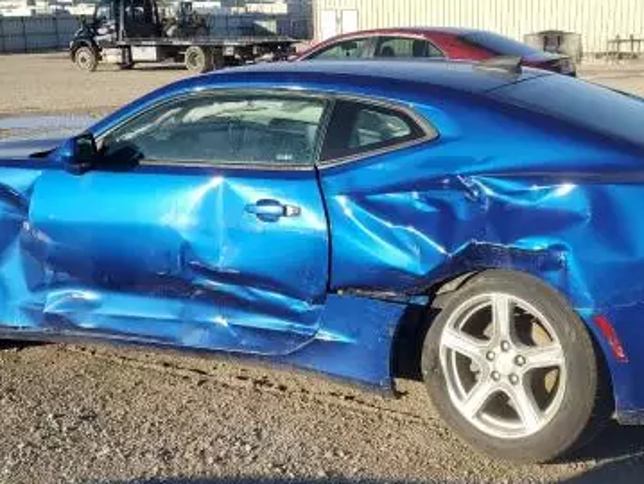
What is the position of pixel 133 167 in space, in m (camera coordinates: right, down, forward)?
(-0.82, -0.32, 4.22)

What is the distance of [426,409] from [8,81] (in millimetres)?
27395

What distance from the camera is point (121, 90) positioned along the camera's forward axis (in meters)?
23.5

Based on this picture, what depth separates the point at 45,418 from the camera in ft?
13.4

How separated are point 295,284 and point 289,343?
255mm

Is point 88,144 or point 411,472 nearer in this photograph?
point 411,472

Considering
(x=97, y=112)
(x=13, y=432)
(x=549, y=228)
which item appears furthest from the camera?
(x=97, y=112)

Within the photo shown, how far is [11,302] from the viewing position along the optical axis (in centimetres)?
454

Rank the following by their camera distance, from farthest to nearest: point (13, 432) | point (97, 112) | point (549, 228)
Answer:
point (97, 112) > point (13, 432) > point (549, 228)

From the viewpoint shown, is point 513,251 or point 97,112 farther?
point 97,112

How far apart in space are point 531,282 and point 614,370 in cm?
42

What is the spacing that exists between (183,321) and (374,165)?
111 cm

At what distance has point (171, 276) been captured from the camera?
4056 millimetres

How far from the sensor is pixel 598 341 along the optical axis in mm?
3194

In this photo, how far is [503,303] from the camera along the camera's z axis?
11.1 ft

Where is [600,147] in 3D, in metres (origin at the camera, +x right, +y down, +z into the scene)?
(1.01, -0.34, 3.35)

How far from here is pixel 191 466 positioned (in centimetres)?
360

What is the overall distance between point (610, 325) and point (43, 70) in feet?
112

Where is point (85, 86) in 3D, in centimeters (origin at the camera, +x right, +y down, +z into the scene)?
(-614, -404, 2531)

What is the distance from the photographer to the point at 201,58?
99.2 feet

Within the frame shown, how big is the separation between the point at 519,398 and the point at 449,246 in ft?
2.04

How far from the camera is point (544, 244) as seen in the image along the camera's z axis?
3.24 m

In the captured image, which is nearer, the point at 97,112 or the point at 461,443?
the point at 461,443
